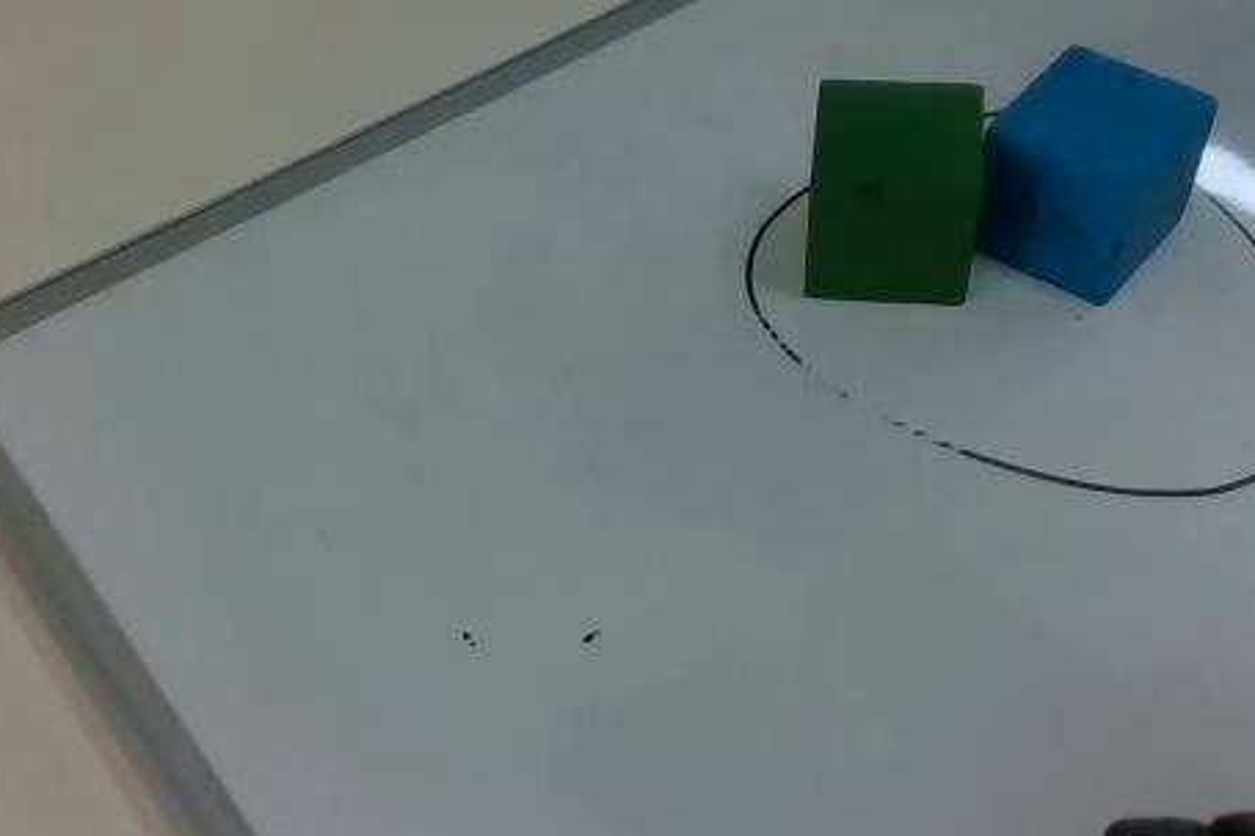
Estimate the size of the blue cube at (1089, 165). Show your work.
Real size ≈ 6.8 cm
Opposite edges: (1047, 279), (1127, 65)
Size in the image = √((1127 - 1047)² + (279 - 65)²) = 228 px
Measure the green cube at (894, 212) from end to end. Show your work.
Real size ≈ 6.6 cm
Opposite edges: (890, 302), (901, 84)
Size in the image = √((901 - 890)² + (302 - 84)²) = 218 px
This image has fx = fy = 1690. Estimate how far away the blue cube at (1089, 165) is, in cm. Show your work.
Distance from the camera = focal length × real size / size in the image = 1690 × 6.8 / 228 = 50.4 cm
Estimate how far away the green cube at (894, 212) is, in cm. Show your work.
Distance from the camera = focal length × real size / size in the image = 1690 × 6.6 / 218 = 51.2 cm
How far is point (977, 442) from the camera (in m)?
0.50
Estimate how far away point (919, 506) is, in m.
0.48
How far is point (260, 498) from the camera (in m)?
0.50
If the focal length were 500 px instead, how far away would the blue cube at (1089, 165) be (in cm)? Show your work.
Distance from the camera = focal length × real size / size in the image = 500 × 6.8 / 228 = 14.9 cm
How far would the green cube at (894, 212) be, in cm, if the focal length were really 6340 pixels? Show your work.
Distance from the camera = focal length × real size / size in the image = 6340 × 6.6 / 218 = 191.9 cm
